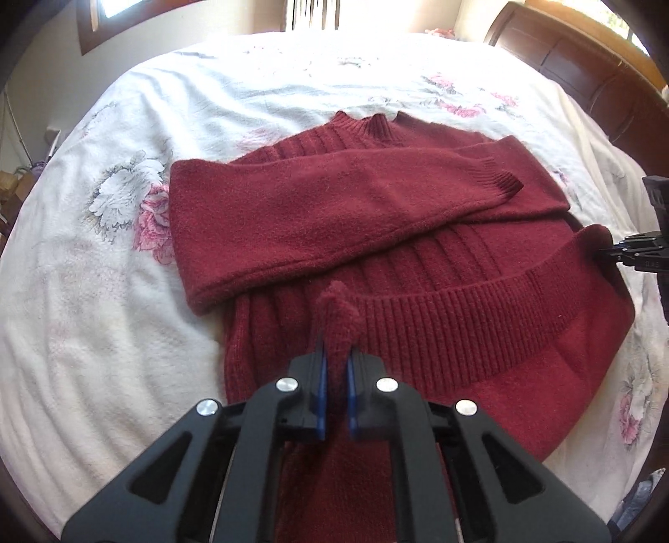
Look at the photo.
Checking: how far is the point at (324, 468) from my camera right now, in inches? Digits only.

4.0

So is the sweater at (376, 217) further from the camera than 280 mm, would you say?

No.

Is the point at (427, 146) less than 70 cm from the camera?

Yes.

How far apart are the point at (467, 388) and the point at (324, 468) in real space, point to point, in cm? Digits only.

9.7

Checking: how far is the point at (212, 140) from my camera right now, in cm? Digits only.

30.8

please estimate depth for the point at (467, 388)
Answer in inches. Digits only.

5.3

